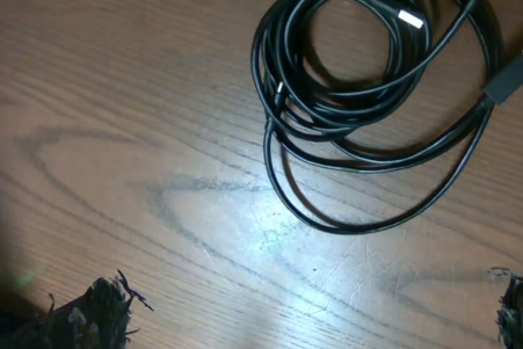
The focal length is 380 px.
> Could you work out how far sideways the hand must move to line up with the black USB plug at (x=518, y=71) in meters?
0.115 m right.
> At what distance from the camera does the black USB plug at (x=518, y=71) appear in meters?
0.203 m.
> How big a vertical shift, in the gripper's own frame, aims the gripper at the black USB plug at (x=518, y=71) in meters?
0.040 m up.
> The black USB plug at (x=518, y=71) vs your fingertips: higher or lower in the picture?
Higher.
